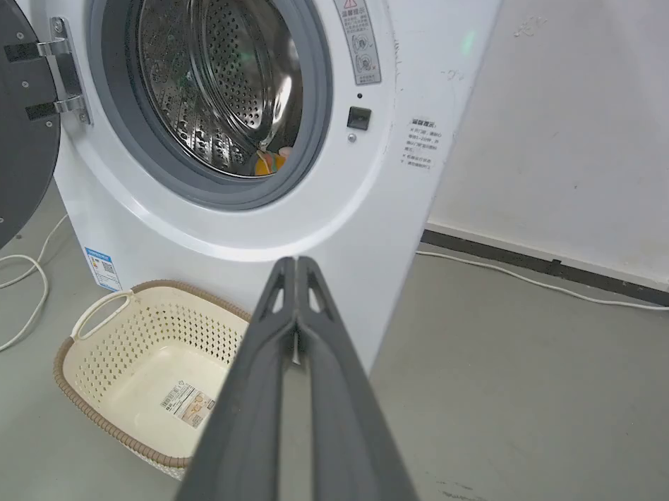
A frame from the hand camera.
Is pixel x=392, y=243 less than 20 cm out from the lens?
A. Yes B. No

B. No

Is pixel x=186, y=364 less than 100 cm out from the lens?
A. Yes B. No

A. Yes

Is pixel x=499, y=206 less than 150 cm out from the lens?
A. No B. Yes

B. Yes

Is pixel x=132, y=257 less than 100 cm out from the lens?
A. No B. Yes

B. Yes

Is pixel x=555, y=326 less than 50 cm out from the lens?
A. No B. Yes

A. No

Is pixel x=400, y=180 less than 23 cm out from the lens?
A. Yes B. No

B. No

